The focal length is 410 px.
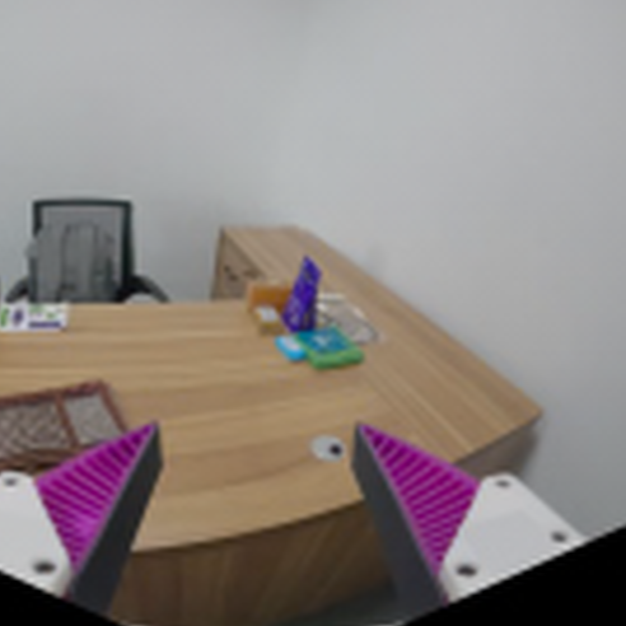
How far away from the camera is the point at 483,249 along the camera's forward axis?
4.133ft

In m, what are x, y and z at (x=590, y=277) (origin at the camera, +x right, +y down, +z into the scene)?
(0.788, -0.074, 0.943)

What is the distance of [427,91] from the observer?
1.35m

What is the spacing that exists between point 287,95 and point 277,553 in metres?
2.20

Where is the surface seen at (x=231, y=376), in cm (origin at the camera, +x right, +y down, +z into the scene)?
(-17.5, 14.0, 87.5)

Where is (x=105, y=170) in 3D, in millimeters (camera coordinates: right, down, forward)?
(-1026, -701, 1759)

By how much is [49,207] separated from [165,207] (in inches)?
31.06

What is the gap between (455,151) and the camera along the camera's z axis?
4.255ft

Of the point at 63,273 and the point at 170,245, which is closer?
the point at 63,273

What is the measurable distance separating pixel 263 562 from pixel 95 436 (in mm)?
362

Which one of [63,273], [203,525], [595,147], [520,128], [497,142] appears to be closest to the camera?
[203,525]

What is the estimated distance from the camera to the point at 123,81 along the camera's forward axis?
1.60m

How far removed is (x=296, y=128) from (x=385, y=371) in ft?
5.28

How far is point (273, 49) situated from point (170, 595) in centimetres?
237.6

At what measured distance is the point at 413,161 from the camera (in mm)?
1467

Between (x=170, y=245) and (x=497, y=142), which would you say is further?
(x=170, y=245)

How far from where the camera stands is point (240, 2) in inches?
66.15

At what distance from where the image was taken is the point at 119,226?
144.7 centimetres

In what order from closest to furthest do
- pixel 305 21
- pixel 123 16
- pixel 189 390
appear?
pixel 189 390
pixel 123 16
pixel 305 21

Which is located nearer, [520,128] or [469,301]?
[520,128]

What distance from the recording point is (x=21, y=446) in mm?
504

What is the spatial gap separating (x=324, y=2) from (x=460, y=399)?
6.729 feet

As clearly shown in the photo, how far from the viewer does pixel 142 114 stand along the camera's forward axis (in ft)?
5.68
